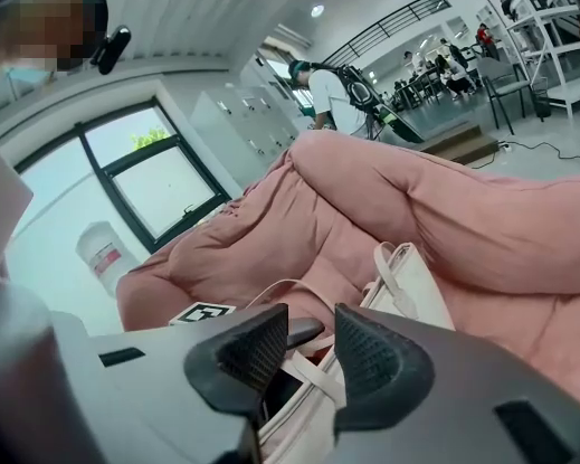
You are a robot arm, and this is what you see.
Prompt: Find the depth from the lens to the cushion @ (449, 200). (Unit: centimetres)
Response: about 22.0 centimetres

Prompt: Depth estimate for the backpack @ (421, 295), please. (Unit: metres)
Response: about 0.225 metres

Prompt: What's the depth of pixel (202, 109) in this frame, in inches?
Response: about 50.3 inches

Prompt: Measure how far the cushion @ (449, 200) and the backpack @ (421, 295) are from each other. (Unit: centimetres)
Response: about 17.5 centimetres

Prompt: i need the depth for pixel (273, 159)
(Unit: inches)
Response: about 58.8 inches

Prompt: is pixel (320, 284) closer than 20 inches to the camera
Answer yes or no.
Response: yes

